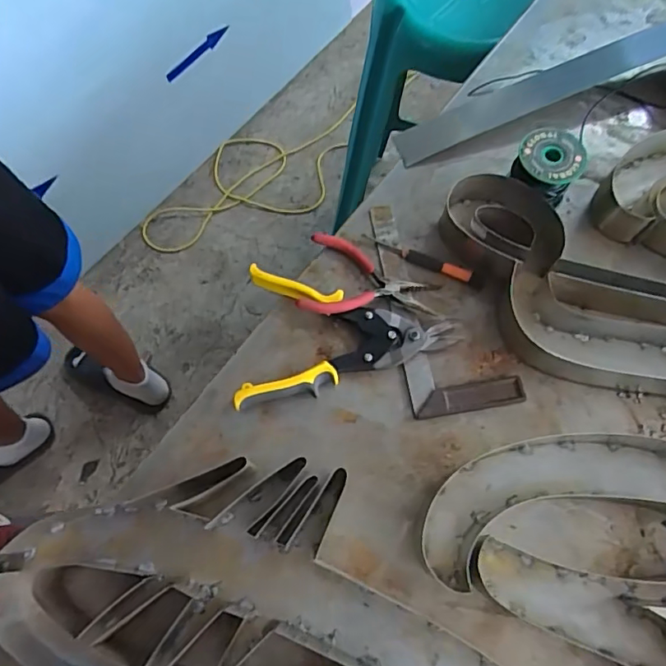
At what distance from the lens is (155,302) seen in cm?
139.5

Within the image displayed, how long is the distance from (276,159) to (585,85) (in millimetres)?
1023

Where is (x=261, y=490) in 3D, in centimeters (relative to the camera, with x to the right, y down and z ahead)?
(-6.8, 15.1, 51.3)

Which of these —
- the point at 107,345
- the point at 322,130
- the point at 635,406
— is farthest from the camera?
the point at 322,130

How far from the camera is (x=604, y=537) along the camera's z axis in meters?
0.501

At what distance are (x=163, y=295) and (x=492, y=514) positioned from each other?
1.095 metres

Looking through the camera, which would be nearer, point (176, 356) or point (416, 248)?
point (416, 248)

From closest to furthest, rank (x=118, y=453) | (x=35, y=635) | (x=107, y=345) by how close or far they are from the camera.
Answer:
(x=35, y=635), (x=107, y=345), (x=118, y=453)

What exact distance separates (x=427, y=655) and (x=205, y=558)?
21.6 cm

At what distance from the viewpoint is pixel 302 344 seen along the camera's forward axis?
1.901 feet

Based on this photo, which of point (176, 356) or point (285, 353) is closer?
point (285, 353)

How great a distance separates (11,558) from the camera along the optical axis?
48.9 centimetres

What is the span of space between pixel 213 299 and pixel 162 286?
134mm

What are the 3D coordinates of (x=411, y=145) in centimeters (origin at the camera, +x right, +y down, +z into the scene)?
(10.7, -25.6, 72.9)

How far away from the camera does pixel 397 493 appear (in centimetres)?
51.1

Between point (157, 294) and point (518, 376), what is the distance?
3.531 ft

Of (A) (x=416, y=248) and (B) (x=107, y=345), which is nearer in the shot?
(A) (x=416, y=248)

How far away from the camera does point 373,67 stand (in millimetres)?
999

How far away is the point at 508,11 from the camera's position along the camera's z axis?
2.843 ft

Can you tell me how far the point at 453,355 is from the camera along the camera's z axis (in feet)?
1.840

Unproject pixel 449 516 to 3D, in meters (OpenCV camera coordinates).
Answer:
(0.110, 0.173, 0.505)

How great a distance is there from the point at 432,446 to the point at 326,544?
0.454 ft

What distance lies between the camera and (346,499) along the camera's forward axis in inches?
19.95
